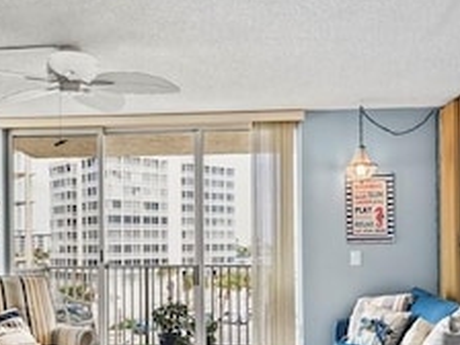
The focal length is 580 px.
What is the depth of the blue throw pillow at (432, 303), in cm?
419.7
